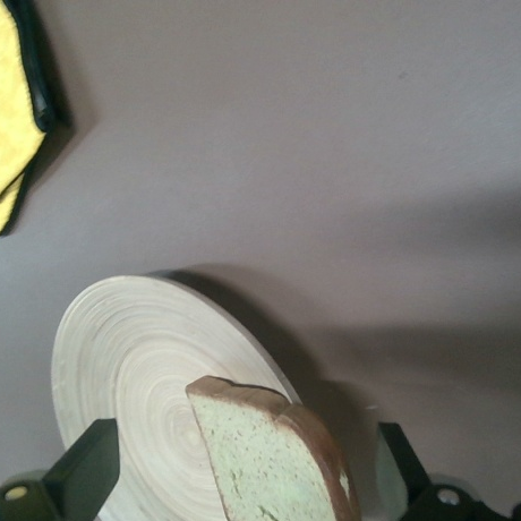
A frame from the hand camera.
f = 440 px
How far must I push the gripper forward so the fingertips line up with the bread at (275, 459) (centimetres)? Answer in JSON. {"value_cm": 9.5}
